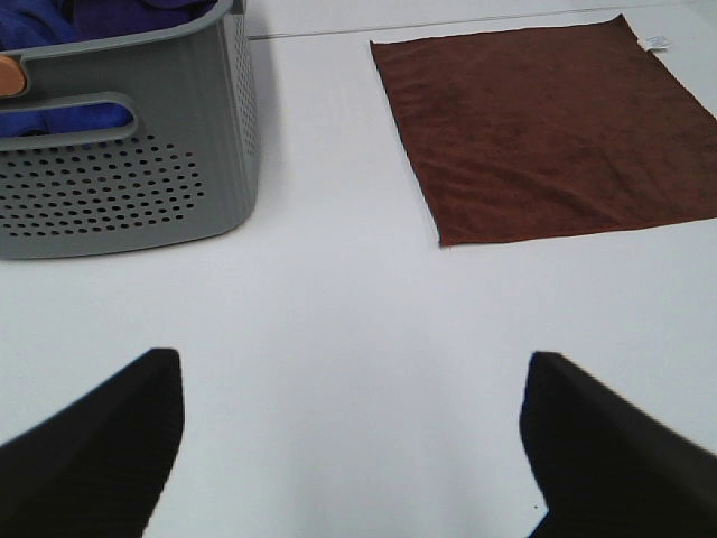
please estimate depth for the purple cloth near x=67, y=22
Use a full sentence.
From where the picture was taken, the purple cloth near x=67, y=22 is about 493 mm away.

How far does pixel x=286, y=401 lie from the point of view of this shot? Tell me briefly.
The image puts pixel x=286, y=401 at a depth of 378 mm.

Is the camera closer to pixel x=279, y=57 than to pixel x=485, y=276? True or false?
False

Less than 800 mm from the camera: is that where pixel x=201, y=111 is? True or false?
True

